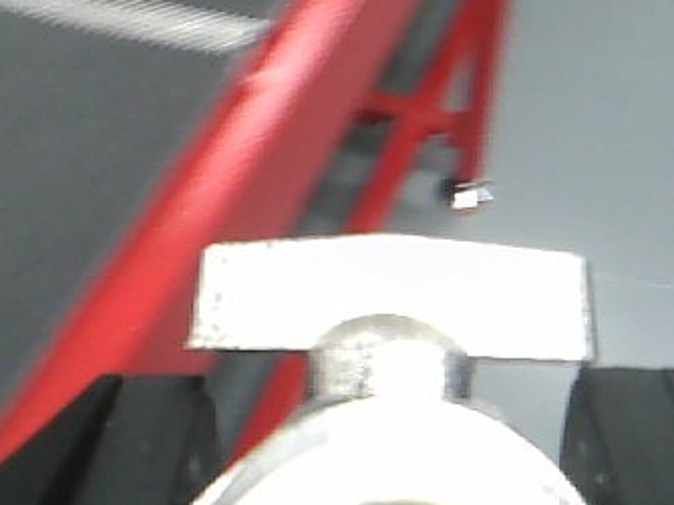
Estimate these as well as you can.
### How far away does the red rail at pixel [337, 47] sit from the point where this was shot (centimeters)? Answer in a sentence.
The distance between the lens and the red rail at pixel [337, 47] is 60.1 cm.

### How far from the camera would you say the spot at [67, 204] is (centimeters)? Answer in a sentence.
The estimated depth of the spot at [67, 204] from the camera is 48.0 cm.

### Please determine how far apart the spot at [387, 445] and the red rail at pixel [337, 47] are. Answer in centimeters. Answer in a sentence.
The vector from the spot at [387, 445] to the red rail at pixel [337, 47] has a length of 52.0 cm.

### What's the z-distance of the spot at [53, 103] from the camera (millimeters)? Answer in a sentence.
Along the camera's viewing axis, the spot at [53, 103] is 531 mm out.

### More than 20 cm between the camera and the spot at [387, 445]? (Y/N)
N

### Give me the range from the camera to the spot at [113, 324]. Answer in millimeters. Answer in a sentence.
Looking through the camera, the spot at [113, 324] is about 435 mm away.

